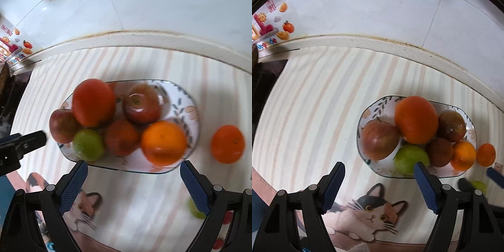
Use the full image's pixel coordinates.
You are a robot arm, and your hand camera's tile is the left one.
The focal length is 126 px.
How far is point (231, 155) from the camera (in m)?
0.14
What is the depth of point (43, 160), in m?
0.26
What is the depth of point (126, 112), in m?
0.18
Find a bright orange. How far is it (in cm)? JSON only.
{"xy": [163, 142], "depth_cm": 15.2}
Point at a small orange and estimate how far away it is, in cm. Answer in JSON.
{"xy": [228, 144], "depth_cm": 14.3}
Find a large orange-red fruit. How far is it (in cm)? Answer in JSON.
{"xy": [93, 103], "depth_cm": 17.4}
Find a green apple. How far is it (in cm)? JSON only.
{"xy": [88, 144], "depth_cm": 17.9}
